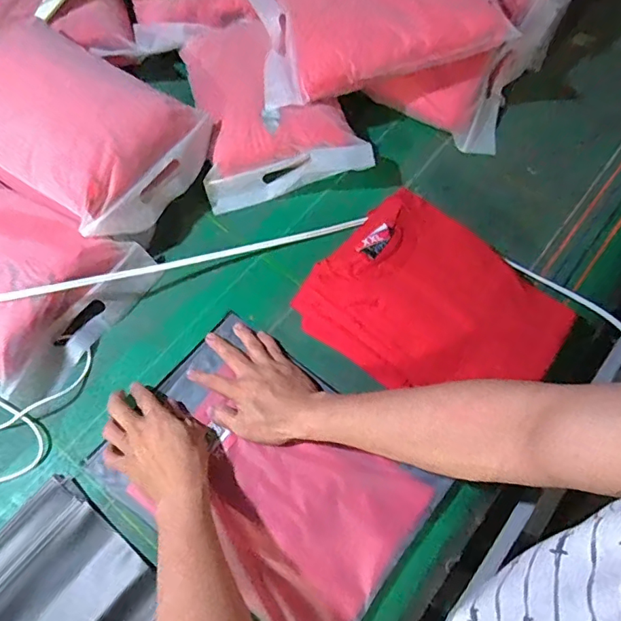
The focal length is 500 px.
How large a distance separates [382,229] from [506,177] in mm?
314

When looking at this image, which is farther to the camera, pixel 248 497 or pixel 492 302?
pixel 492 302

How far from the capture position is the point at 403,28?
69.4 cm

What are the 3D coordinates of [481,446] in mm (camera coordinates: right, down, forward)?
(140, 112, 404)

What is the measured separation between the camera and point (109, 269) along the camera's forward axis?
0.618m

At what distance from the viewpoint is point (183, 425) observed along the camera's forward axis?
1.749 ft

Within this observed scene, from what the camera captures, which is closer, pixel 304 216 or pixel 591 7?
pixel 304 216

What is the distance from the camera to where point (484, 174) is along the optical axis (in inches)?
31.48

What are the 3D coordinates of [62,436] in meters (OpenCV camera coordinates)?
(-0.292, 0.149, 0.572)

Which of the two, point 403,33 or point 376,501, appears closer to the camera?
point 376,501

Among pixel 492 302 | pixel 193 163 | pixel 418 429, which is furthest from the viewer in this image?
pixel 193 163

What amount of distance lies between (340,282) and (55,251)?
34.0cm

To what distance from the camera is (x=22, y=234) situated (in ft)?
1.955

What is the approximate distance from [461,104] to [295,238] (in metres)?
0.334

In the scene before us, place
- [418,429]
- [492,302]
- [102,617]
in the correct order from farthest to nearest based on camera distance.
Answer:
[492,302] → [102,617] → [418,429]

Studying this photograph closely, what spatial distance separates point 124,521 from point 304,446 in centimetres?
21.5

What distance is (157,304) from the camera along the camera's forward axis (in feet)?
2.112

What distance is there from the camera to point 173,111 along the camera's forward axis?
0.653 meters

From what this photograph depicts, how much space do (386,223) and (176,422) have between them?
339 millimetres

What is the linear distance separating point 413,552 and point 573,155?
25.92 inches

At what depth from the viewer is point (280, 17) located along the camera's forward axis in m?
0.747

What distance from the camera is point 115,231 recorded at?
624mm

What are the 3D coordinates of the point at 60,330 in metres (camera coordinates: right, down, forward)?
(-0.302, 0.025, 0.596)
